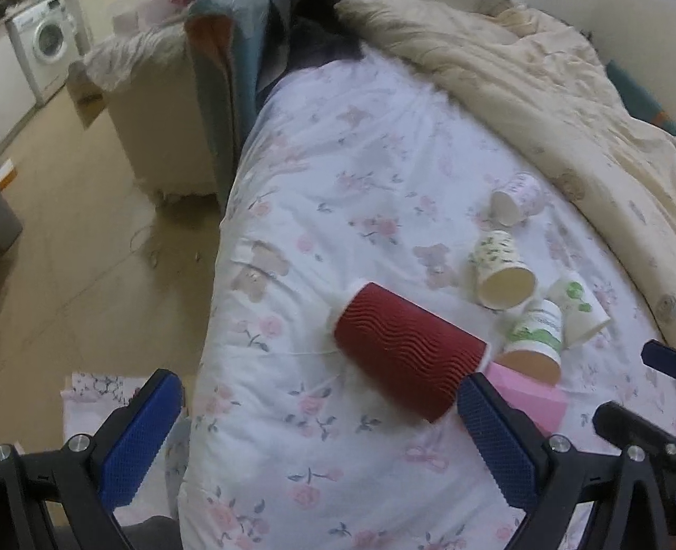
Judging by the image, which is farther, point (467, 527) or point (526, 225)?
point (526, 225)

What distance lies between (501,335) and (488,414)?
28.2 cm

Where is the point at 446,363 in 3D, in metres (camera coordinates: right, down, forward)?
(0.082, 0.066, 0.229)

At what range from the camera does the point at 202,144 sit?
2.244 feet

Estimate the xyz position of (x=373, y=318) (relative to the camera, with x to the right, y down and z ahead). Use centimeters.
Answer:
(2.9, 3.5, 25.7)

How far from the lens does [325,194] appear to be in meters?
0.384

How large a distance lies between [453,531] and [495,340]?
8.20 inches

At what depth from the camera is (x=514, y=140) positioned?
0.516 m

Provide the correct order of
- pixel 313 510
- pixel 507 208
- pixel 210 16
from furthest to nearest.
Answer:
pixel 507 208 → pixel 210 16 → pixel 313 510

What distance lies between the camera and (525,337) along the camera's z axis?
0.279 m

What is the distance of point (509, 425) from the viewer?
0.076m

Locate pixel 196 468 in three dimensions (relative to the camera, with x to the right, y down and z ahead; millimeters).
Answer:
(-118, 164, 221)

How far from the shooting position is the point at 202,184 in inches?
32.96

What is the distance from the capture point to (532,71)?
639mm

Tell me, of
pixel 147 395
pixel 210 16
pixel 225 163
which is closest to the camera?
pixel 147 395

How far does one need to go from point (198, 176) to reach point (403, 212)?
647mm

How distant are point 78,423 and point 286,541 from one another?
0.571m

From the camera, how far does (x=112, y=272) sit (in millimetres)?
807

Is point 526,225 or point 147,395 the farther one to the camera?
point 526,225

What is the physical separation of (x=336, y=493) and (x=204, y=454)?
0.375ft

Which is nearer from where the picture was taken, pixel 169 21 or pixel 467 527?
pixel 467 527

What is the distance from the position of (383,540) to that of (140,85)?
2.711 ft

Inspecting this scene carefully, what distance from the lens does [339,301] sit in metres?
0.321
